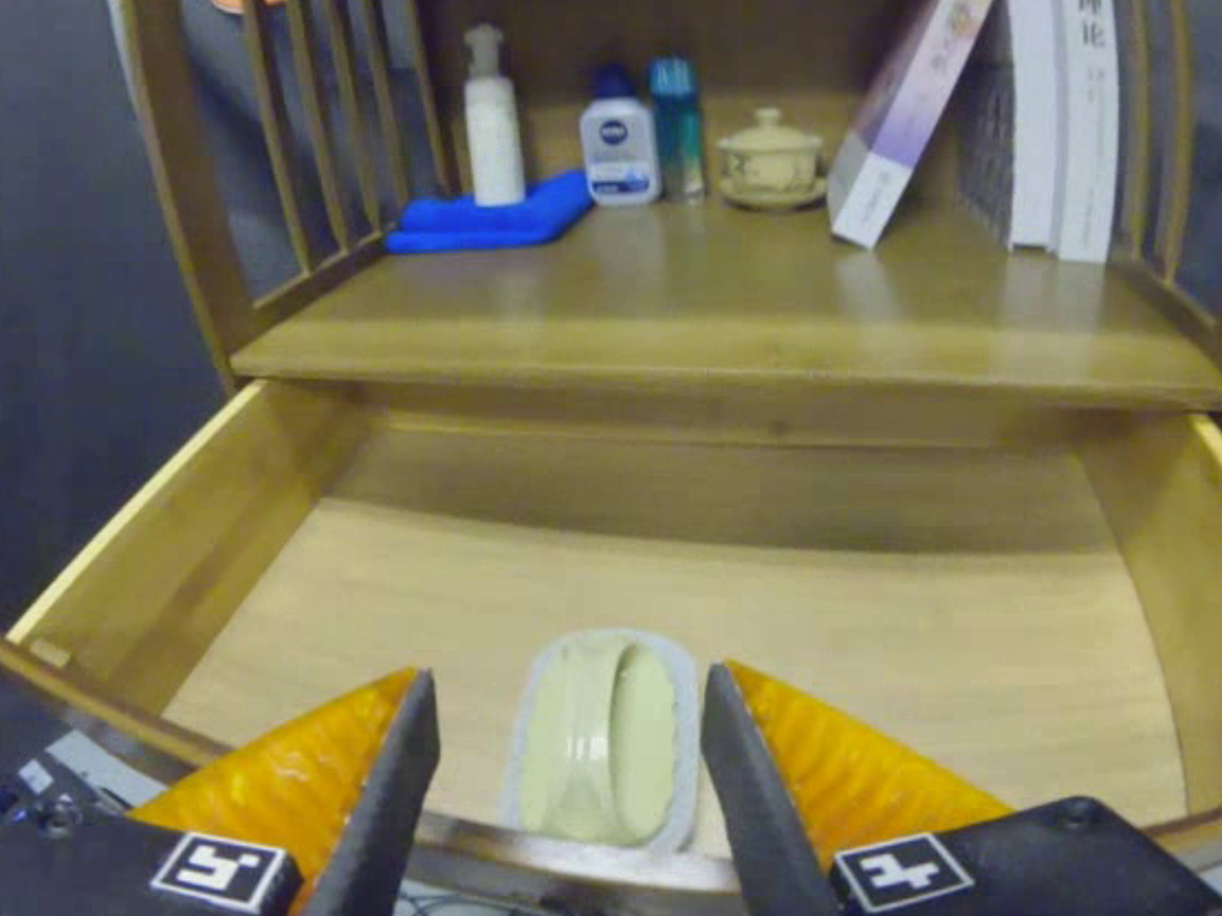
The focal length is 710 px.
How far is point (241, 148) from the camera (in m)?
1.009
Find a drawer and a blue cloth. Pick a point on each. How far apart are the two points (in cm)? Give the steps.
Drawer: at (1000, 575), depth ~ 30.0 cm
Blue cloth: at (443, 223), depth ~ 52.2 cm
Offset in the image plane ~ 40.6 cm
Depth offset = 52.2 - 30.0 = 22.2 cm
Distance = sqrt(offset in the image plane**2 + depth offset**2) = sqrt(40.6**2 + 22.2**2) = 46.3 cm
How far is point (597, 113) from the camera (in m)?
0.541
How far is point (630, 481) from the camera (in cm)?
41.4
